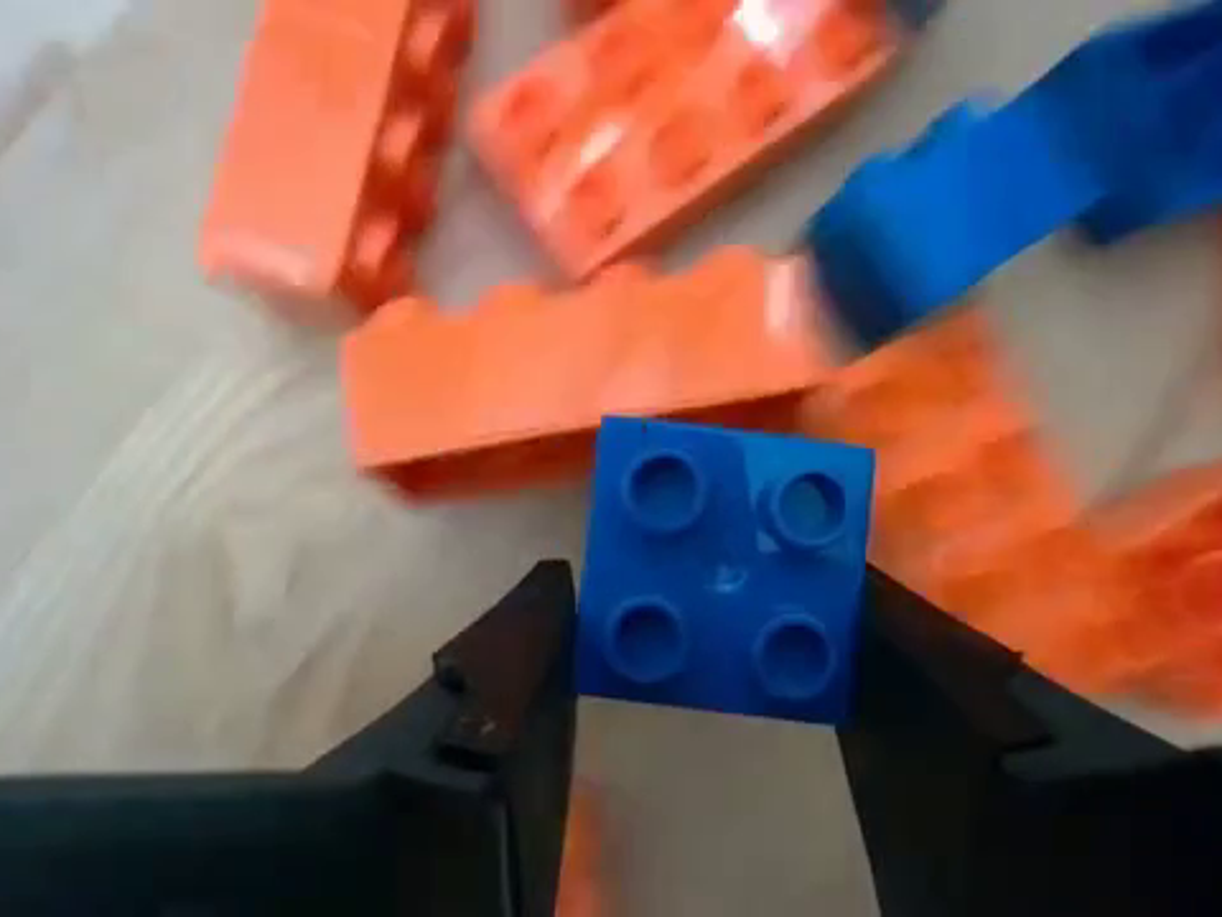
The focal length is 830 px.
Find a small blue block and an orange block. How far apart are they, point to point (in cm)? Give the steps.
Small blue block: at (1164, 92), depth ≈ 13.9 cm
Orange block: at (342, 113), depth ≈ 11.3 cm
Difference across the image ≈ 13.2 cm
Depth difference = 13.9 − 11.3 = 2.6 cm
Straight-line distance = √(difference across the image² + depth difference²) = √(13.2² + 2.6²) = 13.5 cm
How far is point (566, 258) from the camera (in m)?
0.129
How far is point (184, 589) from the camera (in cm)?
13.8
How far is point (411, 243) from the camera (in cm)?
13.4
